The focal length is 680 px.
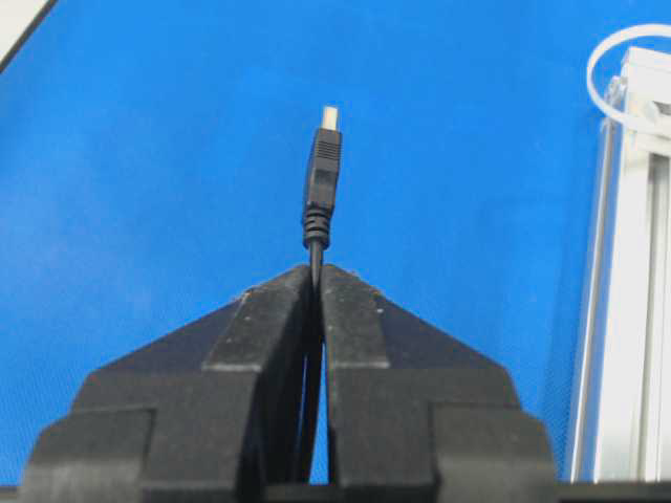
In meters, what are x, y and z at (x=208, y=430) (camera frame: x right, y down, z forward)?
(-0.013, 0.017, 0.070)

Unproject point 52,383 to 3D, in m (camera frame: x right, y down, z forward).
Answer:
(-0.098, 0.043, 0.240)

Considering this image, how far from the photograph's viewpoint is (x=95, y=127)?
301mm

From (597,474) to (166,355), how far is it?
16.9cm

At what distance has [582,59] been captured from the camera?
331mm

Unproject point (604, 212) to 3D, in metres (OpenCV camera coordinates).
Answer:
(0.108, -0.019, 0.268)

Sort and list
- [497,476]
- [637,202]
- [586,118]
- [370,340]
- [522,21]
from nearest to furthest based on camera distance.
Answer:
[497,476], [370,340], [637,202], [586,118], [522,21]

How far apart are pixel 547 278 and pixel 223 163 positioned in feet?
0.46

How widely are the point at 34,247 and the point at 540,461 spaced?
0.804ft

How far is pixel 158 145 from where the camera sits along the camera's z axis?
296mm

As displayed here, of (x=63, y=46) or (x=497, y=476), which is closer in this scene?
(x=497, y=476)

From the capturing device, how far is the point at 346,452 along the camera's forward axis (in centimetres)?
6.8

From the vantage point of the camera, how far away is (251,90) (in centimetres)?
31.4

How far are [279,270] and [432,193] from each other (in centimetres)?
7.4

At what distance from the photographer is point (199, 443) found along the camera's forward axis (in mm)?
68

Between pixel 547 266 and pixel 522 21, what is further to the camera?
pixel 522 21

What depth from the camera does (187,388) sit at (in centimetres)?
7.6

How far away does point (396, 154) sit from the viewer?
0.972 feet

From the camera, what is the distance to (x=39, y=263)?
265 mm

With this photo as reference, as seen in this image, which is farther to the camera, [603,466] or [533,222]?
[533,222]

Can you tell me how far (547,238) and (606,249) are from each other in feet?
0.09

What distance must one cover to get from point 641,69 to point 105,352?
0.807 ft

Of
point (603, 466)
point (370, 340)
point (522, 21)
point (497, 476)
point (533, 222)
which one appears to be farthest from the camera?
point (522, 21)
